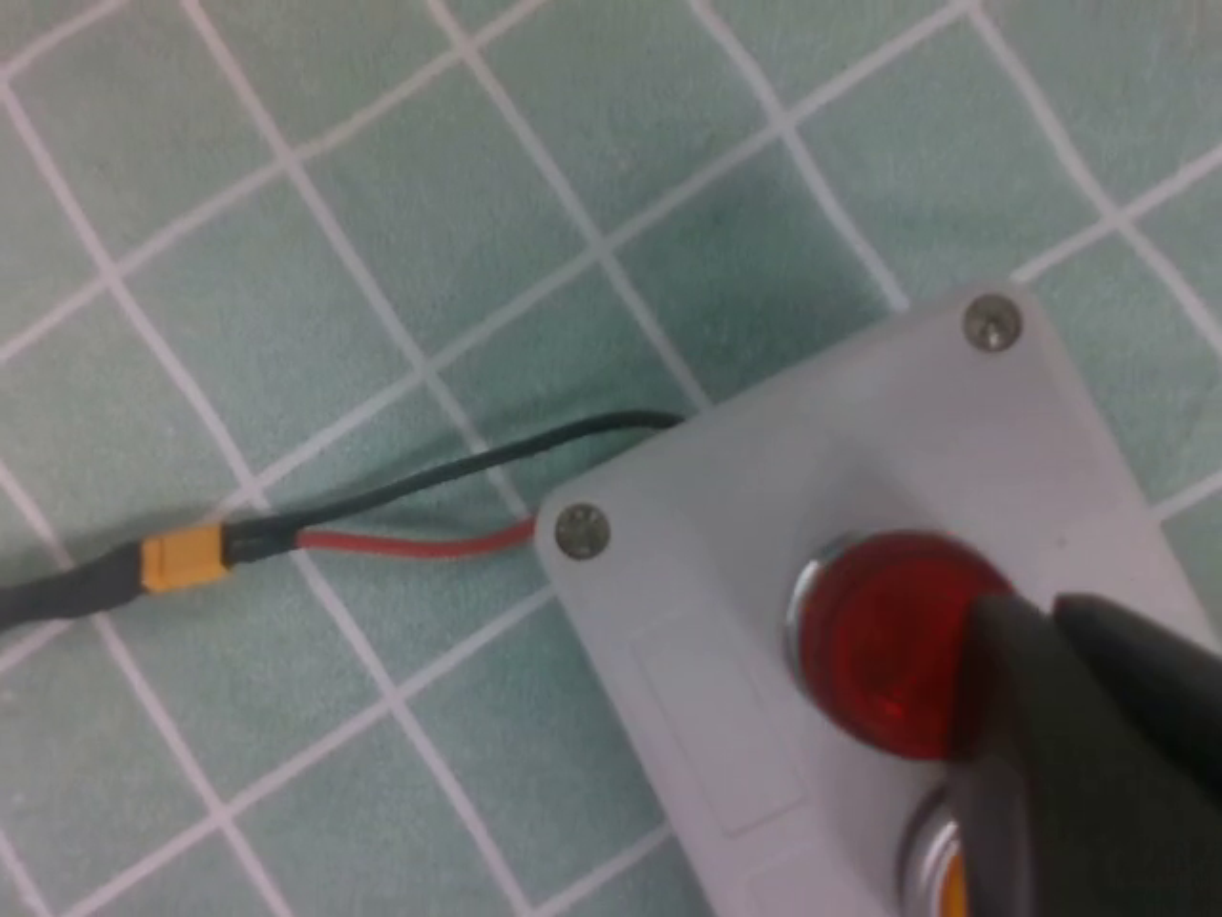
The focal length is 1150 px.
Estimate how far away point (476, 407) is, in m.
0.221
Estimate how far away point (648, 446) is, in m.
0.154
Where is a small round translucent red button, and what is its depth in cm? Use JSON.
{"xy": [896, 640], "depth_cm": 13.0}
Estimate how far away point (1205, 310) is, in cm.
20.8
